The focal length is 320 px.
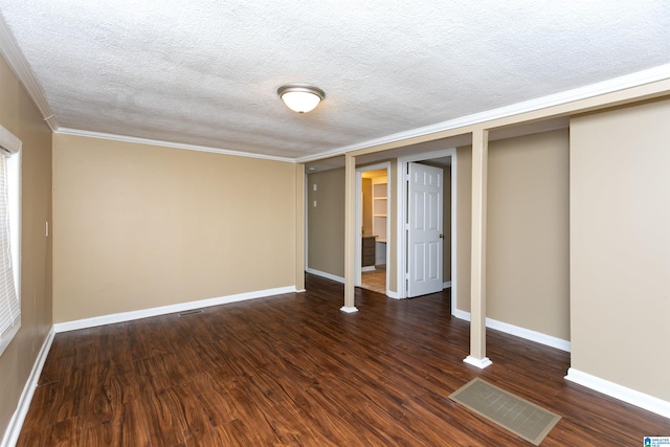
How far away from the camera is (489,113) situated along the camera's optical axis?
2816mm

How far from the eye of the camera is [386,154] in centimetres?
446

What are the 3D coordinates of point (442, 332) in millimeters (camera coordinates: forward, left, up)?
(3705, -1248, -1266)

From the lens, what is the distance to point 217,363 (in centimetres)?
294

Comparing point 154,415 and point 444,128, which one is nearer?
point 154,415

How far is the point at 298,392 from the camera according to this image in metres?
2.48

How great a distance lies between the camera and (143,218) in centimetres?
417

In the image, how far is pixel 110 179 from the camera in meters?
3.93

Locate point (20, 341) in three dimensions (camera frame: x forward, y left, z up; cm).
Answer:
(217, 214, -80)

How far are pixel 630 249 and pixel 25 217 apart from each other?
4434mm

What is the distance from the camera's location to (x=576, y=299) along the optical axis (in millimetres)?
2645

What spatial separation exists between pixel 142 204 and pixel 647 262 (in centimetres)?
514

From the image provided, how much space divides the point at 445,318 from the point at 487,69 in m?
3.14

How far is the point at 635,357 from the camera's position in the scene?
7.70 feet

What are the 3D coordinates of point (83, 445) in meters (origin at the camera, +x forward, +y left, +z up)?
(1.90, 1.50, -1.33)

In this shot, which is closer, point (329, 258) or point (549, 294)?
point (549, 294)

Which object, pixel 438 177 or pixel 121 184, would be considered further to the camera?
pixel 438 177

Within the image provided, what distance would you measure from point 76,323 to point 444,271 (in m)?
5.41

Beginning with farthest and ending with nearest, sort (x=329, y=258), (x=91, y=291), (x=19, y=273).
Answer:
(x=329, y=258) → (x=91, y=291) → (x=19, y=273)

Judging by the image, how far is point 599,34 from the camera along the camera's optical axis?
1.62 meters

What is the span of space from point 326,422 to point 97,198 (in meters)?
3.68

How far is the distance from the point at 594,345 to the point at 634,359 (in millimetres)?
244

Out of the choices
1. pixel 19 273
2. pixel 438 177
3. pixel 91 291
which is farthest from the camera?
pixel 438 177
